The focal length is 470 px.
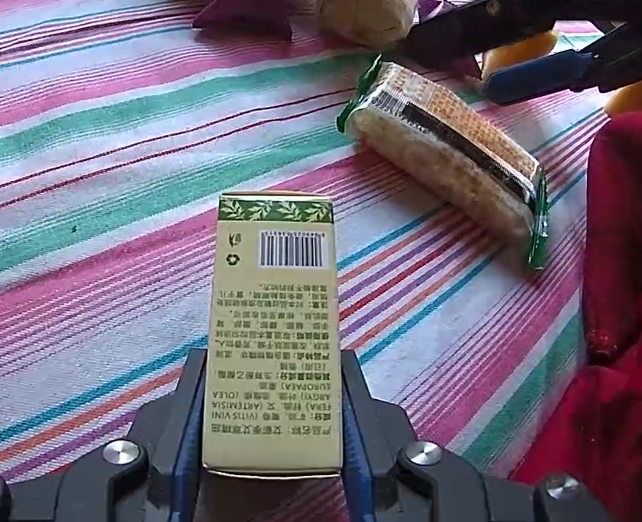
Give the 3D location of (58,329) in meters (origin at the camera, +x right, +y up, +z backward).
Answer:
(-0.073, -0.020, -0.117)

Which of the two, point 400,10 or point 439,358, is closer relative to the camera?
point 439,358

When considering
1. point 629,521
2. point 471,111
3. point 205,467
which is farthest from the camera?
point 471,111

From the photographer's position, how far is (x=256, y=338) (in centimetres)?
9.9

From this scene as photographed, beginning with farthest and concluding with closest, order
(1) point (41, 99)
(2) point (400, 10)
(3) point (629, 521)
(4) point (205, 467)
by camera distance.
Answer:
(2) point (400, 10) → (1) point (41, 99) → (3) point (629, 521) → (4) point (205, 467)

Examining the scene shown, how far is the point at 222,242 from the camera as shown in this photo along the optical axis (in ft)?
0.351

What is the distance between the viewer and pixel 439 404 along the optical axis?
15.3cm

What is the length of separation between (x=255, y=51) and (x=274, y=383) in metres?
0.181

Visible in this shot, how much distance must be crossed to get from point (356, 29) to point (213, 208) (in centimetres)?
15.2

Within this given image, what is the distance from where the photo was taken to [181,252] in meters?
0.145

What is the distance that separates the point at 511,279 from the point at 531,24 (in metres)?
0.109

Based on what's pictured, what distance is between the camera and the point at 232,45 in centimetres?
21.6

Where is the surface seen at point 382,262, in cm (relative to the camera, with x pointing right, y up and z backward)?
(2.3, -0.1, -17.5)

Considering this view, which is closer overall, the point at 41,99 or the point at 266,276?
the point at 266,276

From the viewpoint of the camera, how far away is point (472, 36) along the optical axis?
0.140 metres

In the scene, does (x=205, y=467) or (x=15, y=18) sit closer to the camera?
(x=205, y=467)

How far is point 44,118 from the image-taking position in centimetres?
15.2

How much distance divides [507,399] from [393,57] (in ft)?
0.660

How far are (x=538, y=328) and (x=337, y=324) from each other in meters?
0.126

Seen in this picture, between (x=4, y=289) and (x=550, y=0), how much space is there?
0.185 meters

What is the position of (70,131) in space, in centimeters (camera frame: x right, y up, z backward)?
(-9.2, 4.8, -15.3)

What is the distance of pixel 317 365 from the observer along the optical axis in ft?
0.322

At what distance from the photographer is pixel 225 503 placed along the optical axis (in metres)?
0.113
